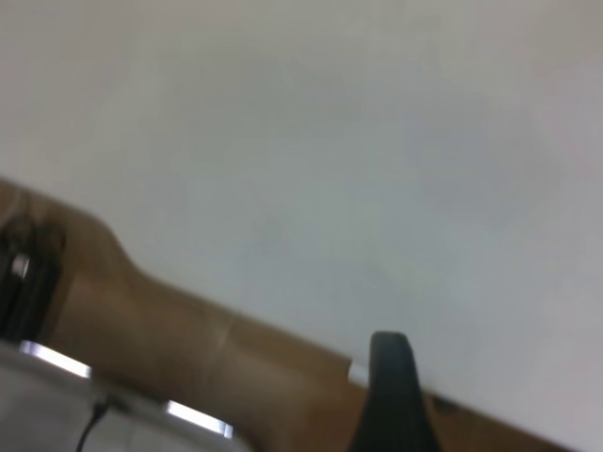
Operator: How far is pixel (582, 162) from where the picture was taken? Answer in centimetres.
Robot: 41.6 cm
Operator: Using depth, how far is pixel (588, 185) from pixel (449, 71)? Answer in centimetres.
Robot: 12.9 cm
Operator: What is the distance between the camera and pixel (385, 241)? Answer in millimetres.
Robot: 403 mm
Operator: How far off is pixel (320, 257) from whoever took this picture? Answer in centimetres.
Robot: 40.0 cm
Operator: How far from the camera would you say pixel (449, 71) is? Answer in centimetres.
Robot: 43.0 cm
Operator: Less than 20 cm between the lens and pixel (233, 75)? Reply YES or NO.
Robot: NO
